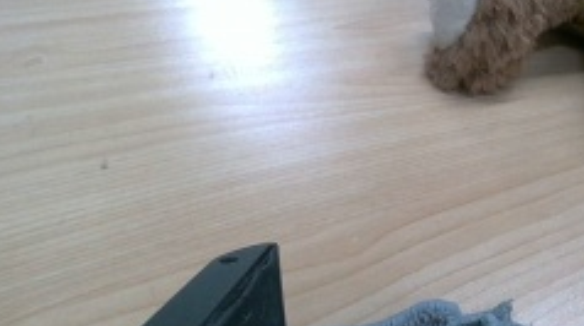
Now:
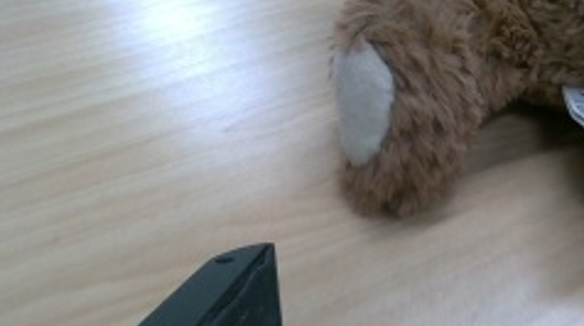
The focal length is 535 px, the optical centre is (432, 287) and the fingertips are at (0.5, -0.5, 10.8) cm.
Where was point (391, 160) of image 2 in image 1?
[472, 39]
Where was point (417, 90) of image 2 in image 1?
out of view
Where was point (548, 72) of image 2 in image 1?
out of view
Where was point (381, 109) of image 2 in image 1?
out of view
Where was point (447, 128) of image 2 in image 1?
[518, 19]
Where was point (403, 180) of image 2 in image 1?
[479, 58]
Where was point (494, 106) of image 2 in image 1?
[552, 21]
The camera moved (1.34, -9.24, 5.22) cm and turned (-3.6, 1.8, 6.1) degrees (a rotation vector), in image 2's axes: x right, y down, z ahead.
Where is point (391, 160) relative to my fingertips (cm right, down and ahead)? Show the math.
In image 1: (472, 39)
Lens distortion: small
With the camera's turn undone = (472, 39) rotated by (3.6, -1.8, -6.1) degrees = (427, -5)
Parallax in y = -5 - 160 = -165 px
Pixels from centre = -5 - 287 = -292 px
Depth = (focal length · move down - pixels from centre · move ahead) / parallax = (535 · (-9.24) - (-292) · 5.22) / (-165) = (-4943.4 - (-1524.24)) / (-165) = -3419.16 / (-165) = 20.7 cm
Right of the camera = (x - centre x) · depth / focal length = (391 - 432) · 20.7 / 535 = -1.6 cm
Down from the camera = (y - centre y) · depth / focal length = (160 - 287) · 20.7 / 535 = -4.9 cm
From the fingertips = (right, down, depth) - fingertips = (-1.6, -4.9, 20.7) - (0.5, -0.5, 10.8) = (-2.1, -4.4, 9.9) cm
Would closing now pinch that exact spot? no
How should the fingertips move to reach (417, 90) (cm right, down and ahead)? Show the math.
In image 1: out of view, so can't triangulate
Estimated depth ≈ 19.6 cm
Right of the camera = (x - centre x) · depth / focal length = (417 - 432) · 19.6 / 535 = -0.5 cm
Down from the camera = (y - centre y) · depth / focal length = (90 - 287) · 19.6 / 535 = -7.2 cm
From the fingertips = (right, down, depth) - fingertips = (-0.5, -7.2, 19.6) - (0.5, -0.5, 10.8) = (-1.0, -6.7, 8.8) cm
Would closing now pinch that exact spot? no
